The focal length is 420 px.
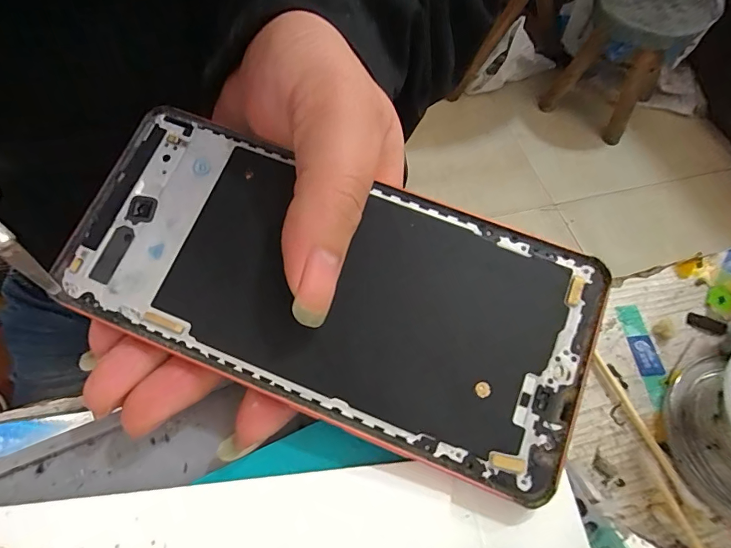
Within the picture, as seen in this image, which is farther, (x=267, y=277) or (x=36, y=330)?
(x=36, y=330)

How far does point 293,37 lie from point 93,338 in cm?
11.4

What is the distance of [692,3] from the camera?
1083 mm

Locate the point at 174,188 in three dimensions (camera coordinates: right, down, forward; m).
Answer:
(-0.065, -0.029, 0.139)

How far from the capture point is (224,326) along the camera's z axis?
12.6 centimetres

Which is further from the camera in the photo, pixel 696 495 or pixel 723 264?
pixel 723 264

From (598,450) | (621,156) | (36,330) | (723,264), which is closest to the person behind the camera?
(598,450)

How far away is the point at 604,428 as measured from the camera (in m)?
0.141

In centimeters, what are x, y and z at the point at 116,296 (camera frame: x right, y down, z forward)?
(-7.9, 0.7, 12.8)

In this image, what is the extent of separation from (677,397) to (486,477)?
79mm

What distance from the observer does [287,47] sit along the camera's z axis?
4.98 inches

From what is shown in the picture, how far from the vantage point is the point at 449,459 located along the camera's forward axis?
116mm

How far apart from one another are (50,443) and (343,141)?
13.0 centimetres

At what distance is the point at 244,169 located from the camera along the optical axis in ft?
0.458

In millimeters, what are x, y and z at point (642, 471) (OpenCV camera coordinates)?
(87, 63, 134)

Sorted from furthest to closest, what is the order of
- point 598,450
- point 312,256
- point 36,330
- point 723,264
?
point 36,330 > point 723,264 > point 598,450 > point 312,256

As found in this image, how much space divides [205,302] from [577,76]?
1351 mm

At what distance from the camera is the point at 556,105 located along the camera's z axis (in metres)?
1.264

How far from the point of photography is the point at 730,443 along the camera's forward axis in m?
0.121

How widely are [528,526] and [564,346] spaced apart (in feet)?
0.168

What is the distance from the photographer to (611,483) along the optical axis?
13.2cm

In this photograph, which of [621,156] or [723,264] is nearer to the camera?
[723,264]

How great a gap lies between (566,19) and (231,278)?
151.0 centimetres
